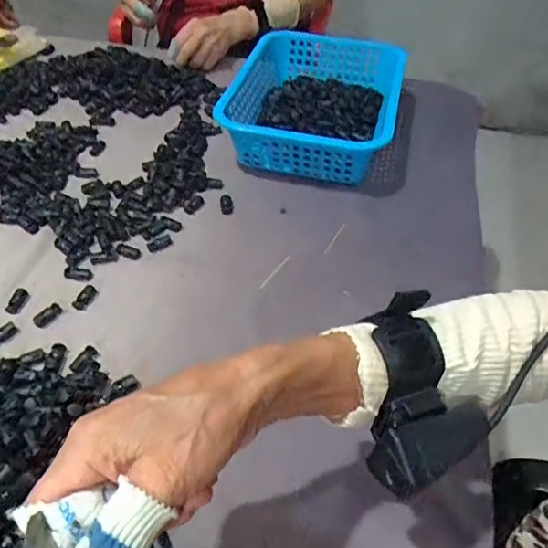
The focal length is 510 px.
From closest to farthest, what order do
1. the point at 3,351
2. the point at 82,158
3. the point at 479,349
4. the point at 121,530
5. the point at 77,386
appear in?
the point at 121,530 → the point at 479,349 → the point at 77,386 → the point at 3,351 → the point at 82,158

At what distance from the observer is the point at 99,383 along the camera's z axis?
438 mm

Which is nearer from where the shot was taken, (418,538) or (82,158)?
(418,538)

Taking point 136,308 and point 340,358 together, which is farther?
point 136,308

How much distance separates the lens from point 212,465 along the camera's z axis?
0.723 ft

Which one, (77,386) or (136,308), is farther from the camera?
(136,308)

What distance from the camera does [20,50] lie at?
91.8cm

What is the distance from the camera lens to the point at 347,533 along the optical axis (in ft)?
1.235

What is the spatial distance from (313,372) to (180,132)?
548mm

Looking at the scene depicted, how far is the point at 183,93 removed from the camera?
32.00 inches

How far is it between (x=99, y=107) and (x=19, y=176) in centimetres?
19.7

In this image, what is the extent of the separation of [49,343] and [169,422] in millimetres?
312

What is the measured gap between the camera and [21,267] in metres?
0.553

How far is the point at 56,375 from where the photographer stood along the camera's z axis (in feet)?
1.481

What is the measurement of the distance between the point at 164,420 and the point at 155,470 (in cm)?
2.1

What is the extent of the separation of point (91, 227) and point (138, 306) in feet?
0.427

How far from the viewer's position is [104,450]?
0.218m

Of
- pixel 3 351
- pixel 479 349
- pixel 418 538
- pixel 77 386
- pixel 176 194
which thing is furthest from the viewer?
pixel 176 194

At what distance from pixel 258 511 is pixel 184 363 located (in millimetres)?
154

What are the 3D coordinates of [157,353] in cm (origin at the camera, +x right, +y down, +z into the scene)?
(-11.0, 7.6, 48.7)

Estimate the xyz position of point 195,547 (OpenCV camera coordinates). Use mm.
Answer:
(-57, 199, 374)

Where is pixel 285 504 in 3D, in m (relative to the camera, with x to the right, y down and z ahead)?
(0.009, 0.177, 0.395)

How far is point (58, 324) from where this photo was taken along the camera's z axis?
0.501m
